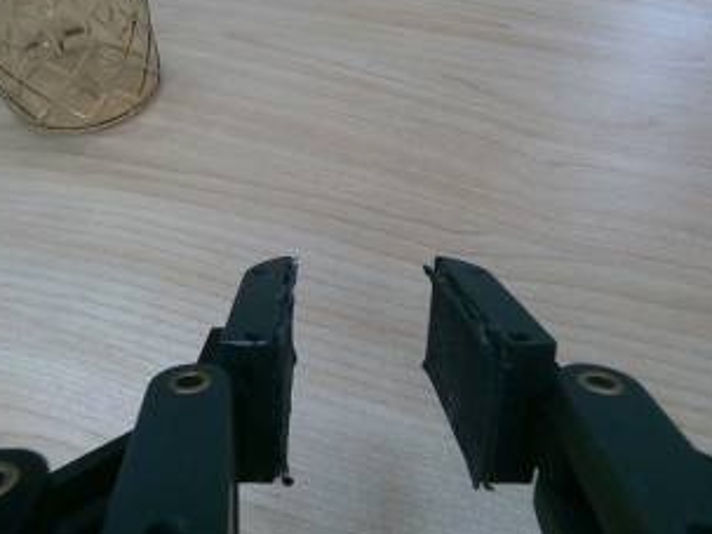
whats closer to the camera the point at 252,509 or the point at 64,285
Answer in a sentence.
=> Depth-wise, of the point at 252,509 and the point at 64,285, the nearer is the point at 252,509.
Locate the mug with one point.
=> 57,48
